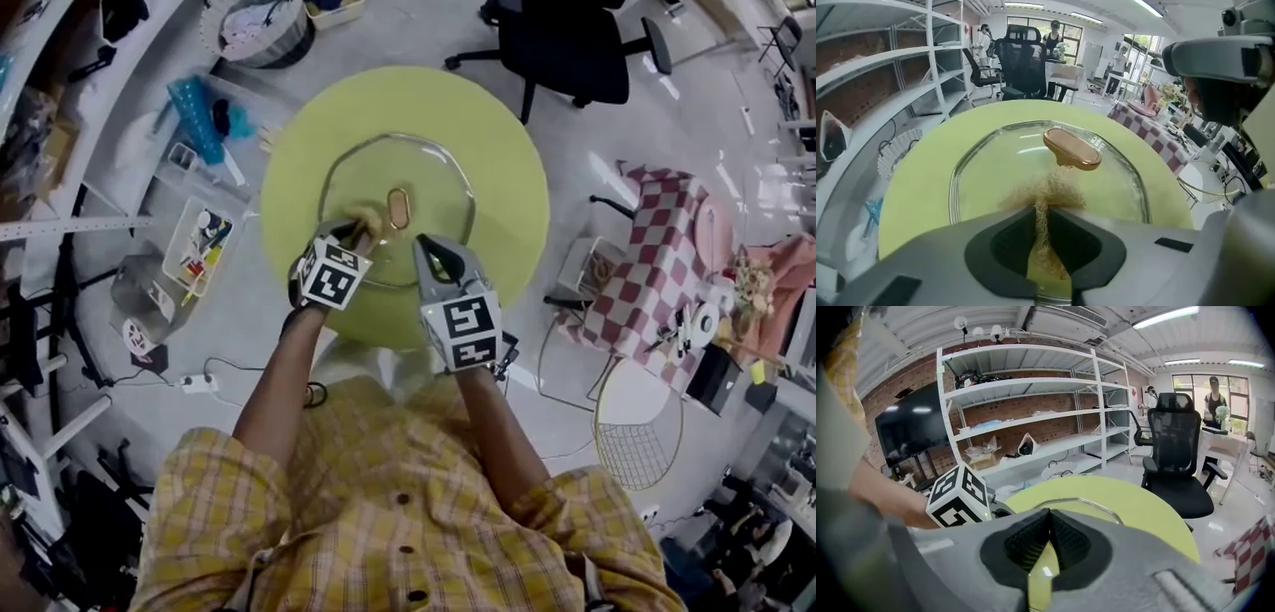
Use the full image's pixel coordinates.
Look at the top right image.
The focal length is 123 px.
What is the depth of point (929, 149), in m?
0.191
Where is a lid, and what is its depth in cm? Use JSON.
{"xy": [991, 178], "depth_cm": 16.9}
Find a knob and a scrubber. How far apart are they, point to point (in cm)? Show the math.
Knob: at (1071, 148), depth ≈ 13.0 cm
Scrubber: at (1048, 190), depth ≈ 11.1 cm
Offset across the image ≈ 4.6 cm
Depth offset = 13.0 − 11.1 = 1.9 cm
Straight-line distance = √(offset across the image² + depth offset²) = √(4.6² + 1.9²) = 5.0 cm
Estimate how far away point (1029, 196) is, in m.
0.109
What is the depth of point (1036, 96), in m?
1.218
